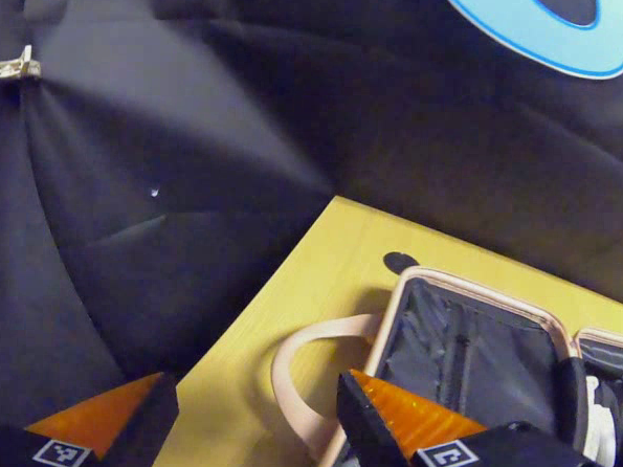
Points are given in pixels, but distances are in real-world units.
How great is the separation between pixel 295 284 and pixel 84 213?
30.7 cm

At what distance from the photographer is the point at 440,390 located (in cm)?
23.7

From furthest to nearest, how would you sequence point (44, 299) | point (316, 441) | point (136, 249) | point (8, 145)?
point (136, 249)
point (44, 299)
point (8, 145)
point (316, 441)

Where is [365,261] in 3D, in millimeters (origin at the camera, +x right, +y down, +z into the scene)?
(72, 41, 439)

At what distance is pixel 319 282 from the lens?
389mm

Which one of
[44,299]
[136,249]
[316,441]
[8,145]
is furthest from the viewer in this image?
[136,249]

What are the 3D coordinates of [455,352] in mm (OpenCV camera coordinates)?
(135, 122, 274)

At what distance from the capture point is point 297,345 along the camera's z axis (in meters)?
0.28

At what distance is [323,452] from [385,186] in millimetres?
422

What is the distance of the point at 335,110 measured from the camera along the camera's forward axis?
42.0cm

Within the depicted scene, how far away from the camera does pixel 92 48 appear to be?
29.0cm

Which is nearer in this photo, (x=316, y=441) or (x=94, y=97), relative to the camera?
(x=316, y=441)

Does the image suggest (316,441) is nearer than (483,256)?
Yes

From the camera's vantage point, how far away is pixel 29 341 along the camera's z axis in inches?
12.44

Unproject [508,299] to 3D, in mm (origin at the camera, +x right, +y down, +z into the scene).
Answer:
(227, 85, 333)

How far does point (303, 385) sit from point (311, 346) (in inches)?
1.87

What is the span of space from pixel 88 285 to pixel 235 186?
285 millimetres

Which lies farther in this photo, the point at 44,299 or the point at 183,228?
the point at 183,228

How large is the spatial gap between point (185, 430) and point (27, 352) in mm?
301

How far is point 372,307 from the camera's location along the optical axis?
0.37 m

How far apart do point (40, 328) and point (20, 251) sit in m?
0.12

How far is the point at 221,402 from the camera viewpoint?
23.9 cm

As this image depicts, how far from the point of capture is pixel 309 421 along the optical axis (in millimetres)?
206
